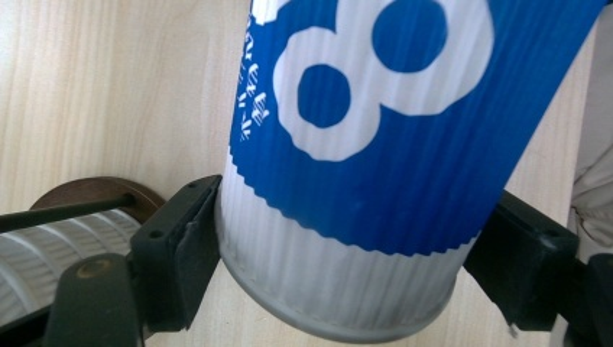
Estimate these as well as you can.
Is the spot at pixel (239, 221) further away from the camera than the spot at pixel (498, 317)? (Y/N) N
Please tell me the depth of the spot at pixel (268, 327) as seen from the camera. No need to be exact. about 20 centimeters
The spot at pixel (347, 71) and the spot at pixel (54, 286): distance? No need to be exact. about 14 centimeters
depth check: the spot at pixel (54, 286) beyond the spot at pixel (347, 71)? (Y/N) Y
